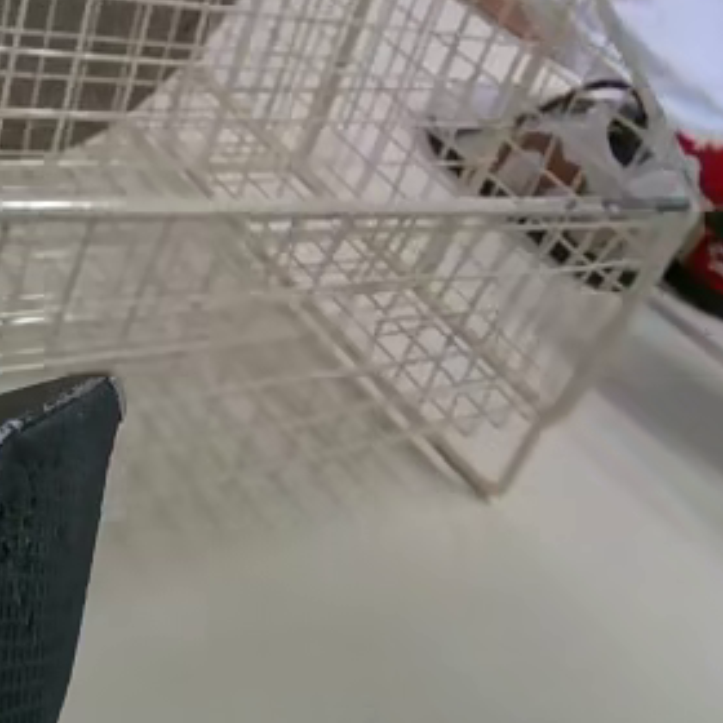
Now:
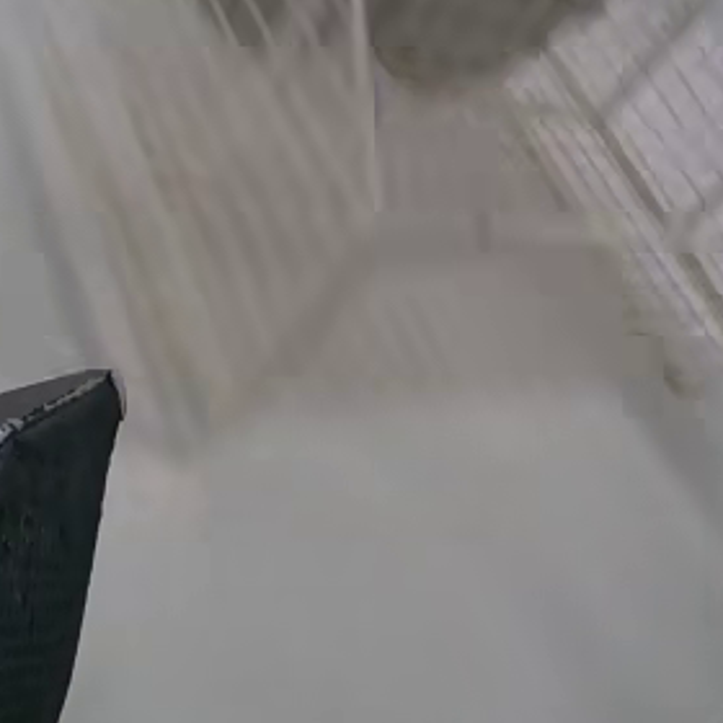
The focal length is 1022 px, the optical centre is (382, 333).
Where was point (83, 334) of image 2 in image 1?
out of view
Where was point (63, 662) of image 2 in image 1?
on the gripper
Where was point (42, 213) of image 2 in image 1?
out of view
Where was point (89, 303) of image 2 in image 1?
out of view
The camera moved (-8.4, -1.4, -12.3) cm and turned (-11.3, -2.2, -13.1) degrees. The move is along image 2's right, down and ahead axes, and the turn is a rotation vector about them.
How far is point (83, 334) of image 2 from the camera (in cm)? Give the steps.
In image 1: out of view, so can't triangulate
Estimated depth ≈ 28.4 cm
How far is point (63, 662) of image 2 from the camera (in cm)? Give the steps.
In image 1: it moves with the camera, so can't triangulate
Estimated depth ≈ 8.3 cm
